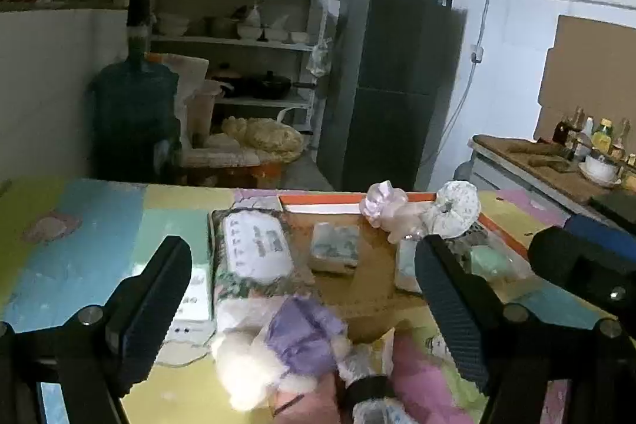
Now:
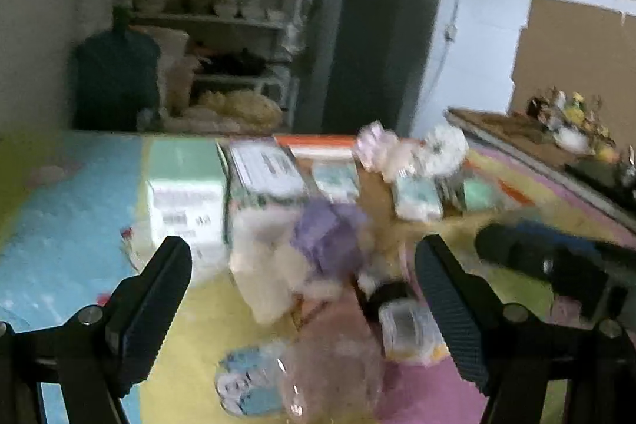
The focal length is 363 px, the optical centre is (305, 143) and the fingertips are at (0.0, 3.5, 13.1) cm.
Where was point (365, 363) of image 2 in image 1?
out of view
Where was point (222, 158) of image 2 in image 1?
[212, 234]
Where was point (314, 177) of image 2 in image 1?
[311, 245]
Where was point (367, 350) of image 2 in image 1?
out of view
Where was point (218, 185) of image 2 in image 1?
[204, 267]
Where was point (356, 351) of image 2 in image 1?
out of view
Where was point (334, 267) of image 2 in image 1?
[307, 368]
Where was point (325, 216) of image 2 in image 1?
[299, 323]
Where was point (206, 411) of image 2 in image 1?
out of view
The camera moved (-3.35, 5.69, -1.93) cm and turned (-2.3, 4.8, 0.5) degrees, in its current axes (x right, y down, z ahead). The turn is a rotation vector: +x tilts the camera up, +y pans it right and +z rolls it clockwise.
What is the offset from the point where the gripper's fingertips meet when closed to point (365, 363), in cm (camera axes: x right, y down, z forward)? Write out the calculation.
Match in image 1: out of view, so can't triangulate
Depth ≈ 17.5 cm
Right of the camera ≈ 3.4 cm
Down from the camera ≈ 12.4 cm
Offset = (right, down, depth) - fingertips = (3.4, 12.4, 17.5) - (0.0, 3.5, 13.1) = (3.4, 8.9, 4.4) cm
Between the fingers? no
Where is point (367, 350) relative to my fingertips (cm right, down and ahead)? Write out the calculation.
Match in image 1: out of view, so can't triangulate
Depth ≈ 18.5 cm
Right of the camera ≈ 3.6 cm
Down from the camera ≈ 12.1 cm
Offset = (right, down, depth) - fingertips = (3.6, 12.1, 18.5) - (0.0, 3.5, 13.1) = (3.6, 8.6, 5.4) cm
Between the fingers? no
